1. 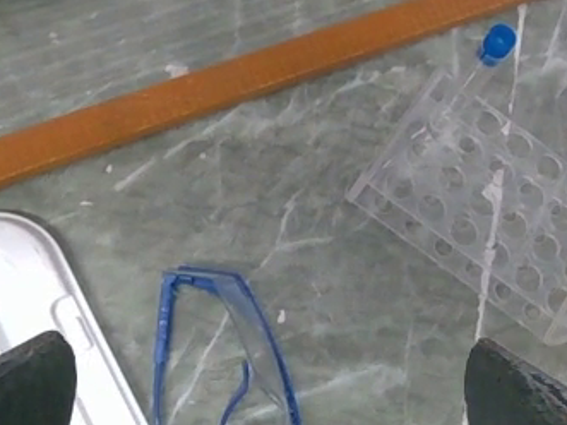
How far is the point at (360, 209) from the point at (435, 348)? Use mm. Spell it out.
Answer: Eighty millimetres
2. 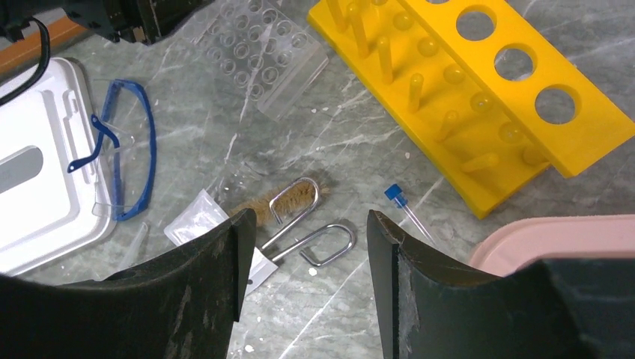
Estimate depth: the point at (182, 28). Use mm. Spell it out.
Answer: Three hundred forty millimetres
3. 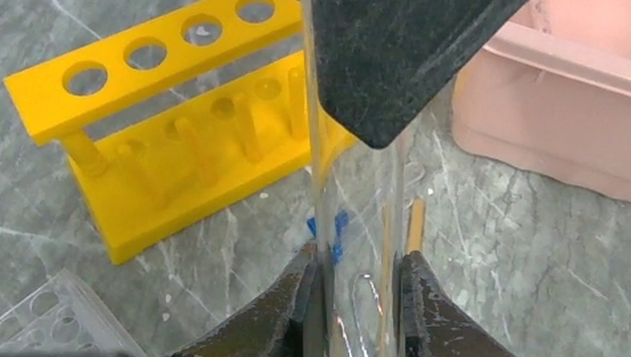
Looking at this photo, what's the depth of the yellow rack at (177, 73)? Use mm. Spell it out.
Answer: Three hundred eleven millimetres
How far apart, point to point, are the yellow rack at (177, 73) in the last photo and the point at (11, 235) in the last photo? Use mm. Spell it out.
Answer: One hundred fifty-three millimetres
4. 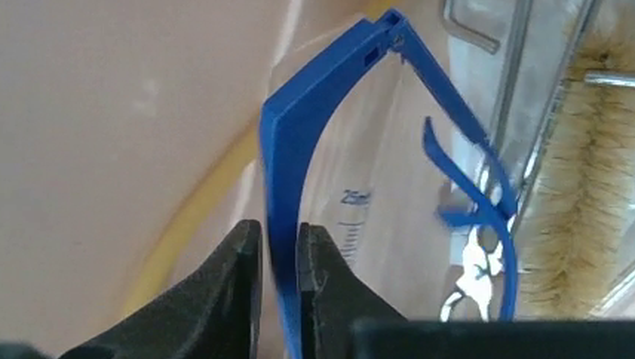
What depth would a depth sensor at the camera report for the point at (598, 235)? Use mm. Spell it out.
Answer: Two hundred millimetres
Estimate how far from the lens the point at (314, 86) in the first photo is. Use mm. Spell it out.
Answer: Three hundred ninety-nine millimetres
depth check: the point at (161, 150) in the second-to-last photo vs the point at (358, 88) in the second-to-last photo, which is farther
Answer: The point at (161, 150) in the second-to-last photo
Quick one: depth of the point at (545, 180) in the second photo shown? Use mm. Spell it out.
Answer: Two hundred fifty-one millimetres
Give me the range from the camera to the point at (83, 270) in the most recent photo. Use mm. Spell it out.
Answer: One hundred sixty-nine millimetres
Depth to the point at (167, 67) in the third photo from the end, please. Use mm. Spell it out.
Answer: Three hundred forty-one millimetres
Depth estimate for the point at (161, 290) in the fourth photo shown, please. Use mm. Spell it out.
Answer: One hundred ninety-seven millimetres
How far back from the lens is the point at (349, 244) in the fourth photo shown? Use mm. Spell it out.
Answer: Two hundred fifty-two millimetres
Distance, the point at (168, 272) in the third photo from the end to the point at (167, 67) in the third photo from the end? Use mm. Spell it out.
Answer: Three hundred twenty-three millimetres
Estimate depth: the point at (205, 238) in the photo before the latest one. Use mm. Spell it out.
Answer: Three hundred sixty-five millimetres
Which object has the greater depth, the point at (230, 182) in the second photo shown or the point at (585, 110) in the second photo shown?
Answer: The point at (230, 182) in the second photo shown
